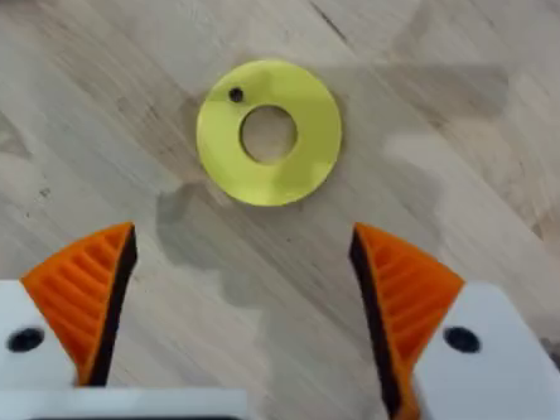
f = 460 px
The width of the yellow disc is 88 mm.
